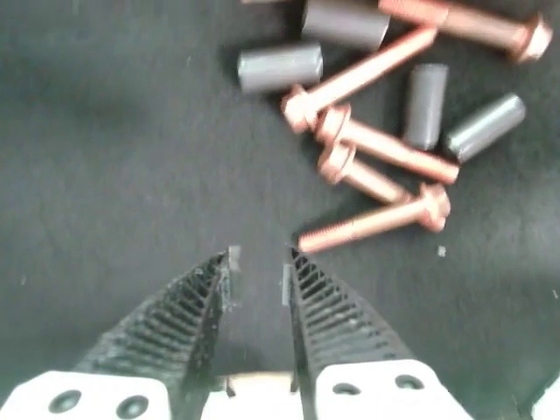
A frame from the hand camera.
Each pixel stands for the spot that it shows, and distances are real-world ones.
* **Euclidean distance point (73,246) to point (47,319):** 4 cm
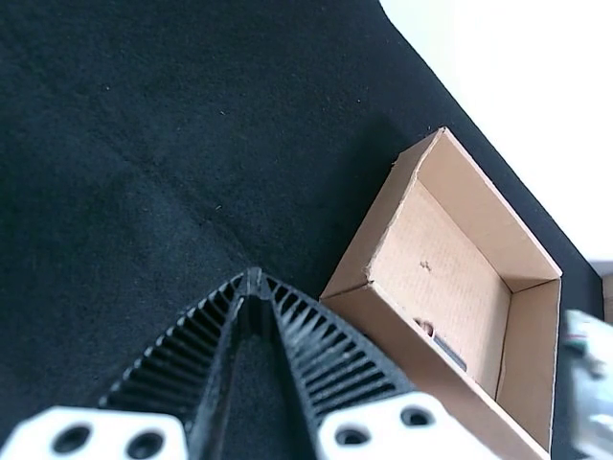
* **Euclidean distance point (62,157) to point (180,380):** 19 cm
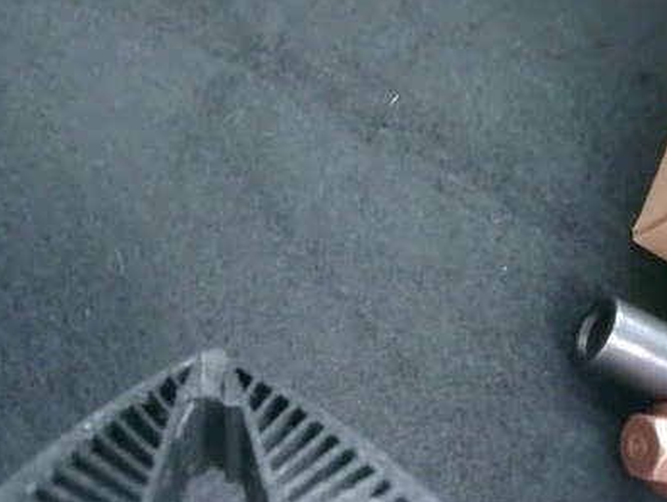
* **Euclidean distance point (367,218) to point (235,391):** 9 cm
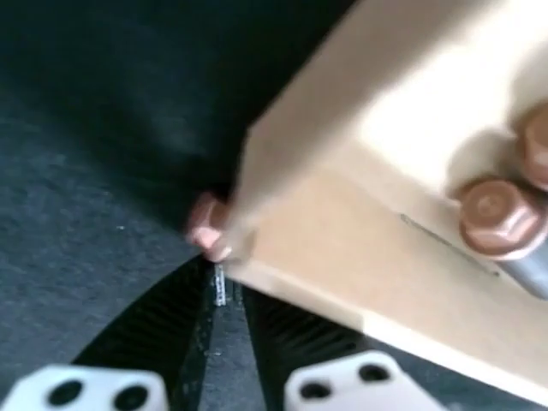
* **Euclidean distance point (282,361) to point (201,113):** 6 cm
